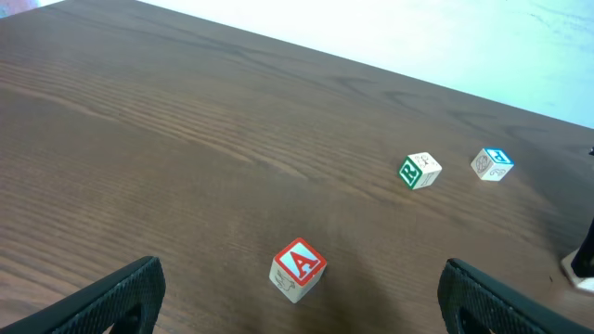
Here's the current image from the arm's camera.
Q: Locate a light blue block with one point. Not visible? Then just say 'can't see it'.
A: (491,164)
